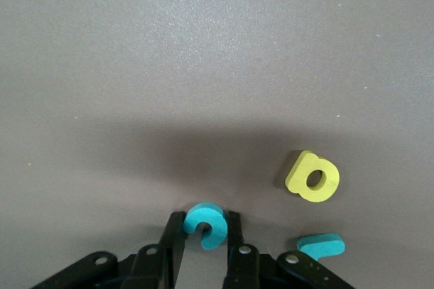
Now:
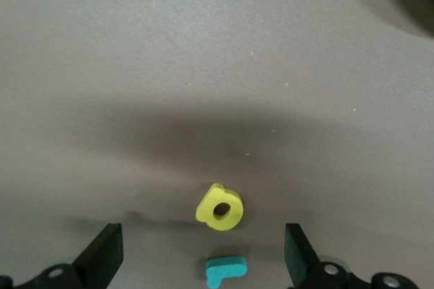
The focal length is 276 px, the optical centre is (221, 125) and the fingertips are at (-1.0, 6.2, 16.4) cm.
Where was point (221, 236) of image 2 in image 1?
[314, 211]
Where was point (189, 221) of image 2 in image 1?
[277, 196]
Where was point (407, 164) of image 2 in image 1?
out of view
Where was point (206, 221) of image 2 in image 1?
[299, 192]
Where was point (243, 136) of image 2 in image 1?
[333, 101]
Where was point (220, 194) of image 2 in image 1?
[314, 161]
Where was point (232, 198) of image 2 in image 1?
[327, 164]
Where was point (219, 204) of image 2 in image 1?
[312, 172]
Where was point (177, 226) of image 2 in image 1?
[263, 203]
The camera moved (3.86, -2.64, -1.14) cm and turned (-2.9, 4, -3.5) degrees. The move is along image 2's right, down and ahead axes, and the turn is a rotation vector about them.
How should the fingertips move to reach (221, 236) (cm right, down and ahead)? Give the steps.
Match in image 1: (314, 211)
Lens distortion: small
Without the rotation = (314, 211) rotated by (2.9, -4, 3.5) degrees = (287, 199)
Disparity in x = 287 - 221 = 66 px
Pixels from centre = 287 - 221 = 66 px
Depth = (focal length * move right - pixels from centre * move ahead) / disparity = (276 * 3.86 - 66 * (-1.14)) / 66 = (1065.36 - (-75.24)) / 66 = 1140.6 / 66 = 17.3 cm
Right of the camera = (x - centre x) * depth / focal length = (221 - 221) * 17.3 / 276 = 0.0 cm
Down from the camera = (y - centre y) * depth / focal length = (236 - 125) * 17.3 / 276 = 7.0 cm
From the fingertips = (right, down, depth) - fingertips = (0.0, 7.0, 17.3) - (-1.0, 6.2, 16.4) = (1.0, 0.8, 0.9) cm
Between the fingers? maybe
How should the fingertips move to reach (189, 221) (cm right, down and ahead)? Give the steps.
Match in image 1: (277, 196)
Lens distortion: small
Without the rotation = (277, 196) rotated by (2.9, -4, 3.5) degrees = (253, 183)
Disparity in x = 253 - 189 = 64 px
Pixels from centre = 253 - 221 = 32 px
Depth = (focal length * move right - pixels from centre * move ahead) / disparity = (276 * 3.86 - 32 * (-1.14)) / 64 = (1065.36 - (-36.48)) / 64 = 1101.84 / 64 = 17.2 cm
Right of the camera = (x - centre x) * depth / focal length = (189 - 221) * 17.2 / 276 = -2.0 cm
Down from the camera = (y - centre y) * depth / focal length = (221 - 125) * 17.2 / 276 = 6.0 cm
From the fingertips = (right, down, depth) - fingertips = (-2.0, 6.0, 17.2) - (-1.0, 6.2, 16.4) = (-1.0, -0.2, 0.8) cm
Between the fingers? maybe
